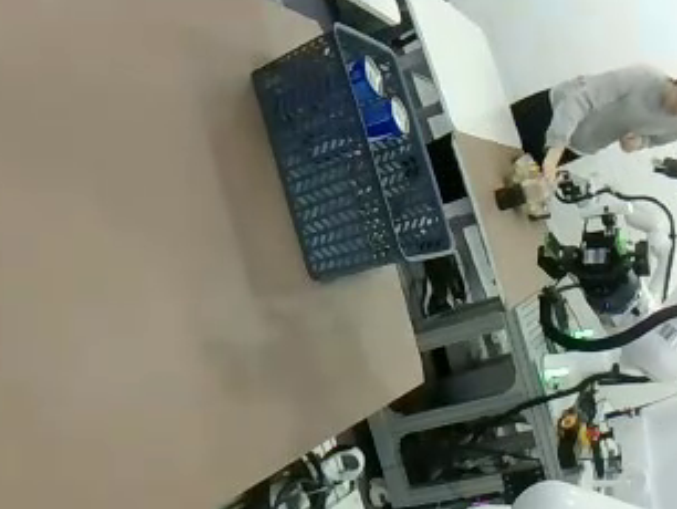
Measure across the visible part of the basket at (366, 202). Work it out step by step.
Actual size: about 28.3 cm
Edge pixels: (318, 37), (384, 265)
Apparent size = sqrt((384 - 318)^2 + (265 - 37)^2) = 237 px
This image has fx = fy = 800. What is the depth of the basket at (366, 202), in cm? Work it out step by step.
Depth = focal length * actual size / apparent size = 800 * 28.3 / 237 = 95.5 cm
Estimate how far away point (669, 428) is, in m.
2.569
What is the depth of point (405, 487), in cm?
301.6
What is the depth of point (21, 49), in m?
0.624
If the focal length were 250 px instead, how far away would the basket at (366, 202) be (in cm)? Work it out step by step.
Depth = focal length * actual size / apparent size = 250 * 28.3 / 237 = 29.9 cm
